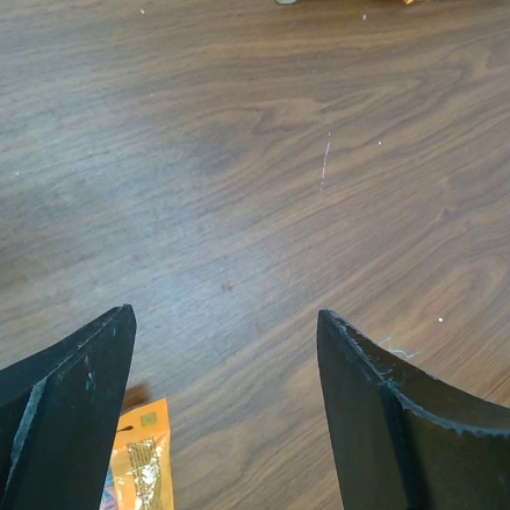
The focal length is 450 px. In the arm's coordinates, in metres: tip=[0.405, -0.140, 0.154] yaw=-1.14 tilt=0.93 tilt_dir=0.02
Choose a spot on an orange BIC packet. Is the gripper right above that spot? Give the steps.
Orange BIC packet: at (137, 491)
Where the gripper would land: (124, 280)
Gap right in the image ≈ 0.003 m
Gap up in the image ≈ -0.122 m
Image right, in the arm's axes = (cos(yaw), sin(yaw)) = (cos(-1.14), sin(-1.14)) = (0.418, -0.909)
Image up, in the arm's axes = (-sin(yaw), cos(yaw)) = (0.909, 0.418)
Move = gap right × image right + gap up × image up = 0.003 × (0.418, -0.909) + (-0.122) × (0.909, 0.418) = (-0.110, -0.054) m
Target = tip + move = (0.405, -0.140) + (-0.110, -0.054) = (0.295, -0.194) m
Length of the move = √((-0.110)² + (-0.054)²) = 0.123 m
Lined up (within 0.02 m)? 0.123 ≥ 0.02, so no
